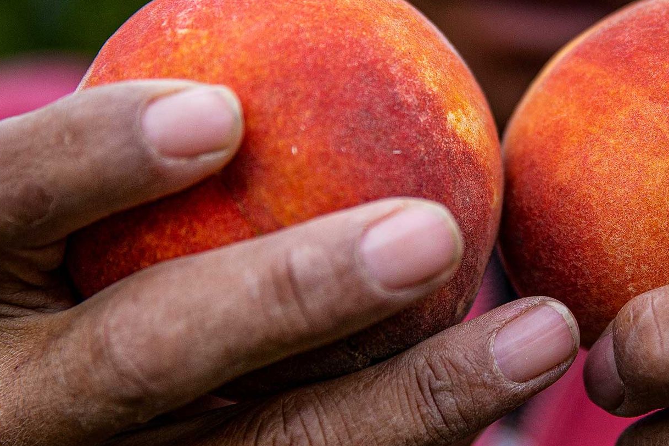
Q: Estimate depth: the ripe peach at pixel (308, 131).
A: About 22.5 centimeters.
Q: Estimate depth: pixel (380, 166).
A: About 22.8 centimeters.
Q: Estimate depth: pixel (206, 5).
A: About 23.4 centimeters.
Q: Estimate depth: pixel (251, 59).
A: About 22.7 centimeters.
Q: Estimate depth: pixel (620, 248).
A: About 24.5 centimeters.
